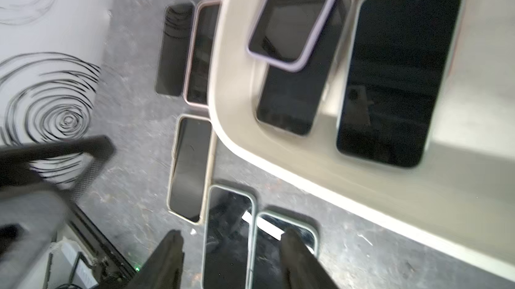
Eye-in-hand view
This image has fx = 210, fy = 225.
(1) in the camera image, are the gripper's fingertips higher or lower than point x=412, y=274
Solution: The gripper's fingertips are higher in the camera image.
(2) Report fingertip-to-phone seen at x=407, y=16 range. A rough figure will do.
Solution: Around 0.24m to the phone seen at x=407, y=16.
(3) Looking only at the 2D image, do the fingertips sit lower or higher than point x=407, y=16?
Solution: In the 2D image, the fingertips appear lower than point x=407, y=16.
